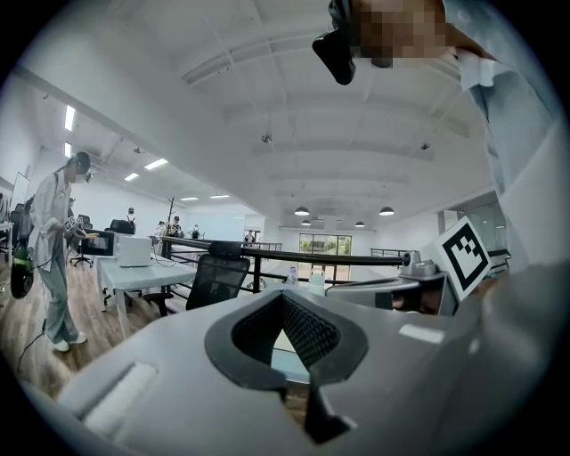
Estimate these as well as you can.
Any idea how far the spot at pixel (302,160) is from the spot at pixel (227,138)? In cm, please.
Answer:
Close to 228.2 centimeters.
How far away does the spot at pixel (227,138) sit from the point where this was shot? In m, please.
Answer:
It's 2.550 meters away.
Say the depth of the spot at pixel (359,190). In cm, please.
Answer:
Somewhere near 486.7 centimeters.
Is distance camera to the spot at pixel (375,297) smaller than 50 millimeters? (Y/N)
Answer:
N.
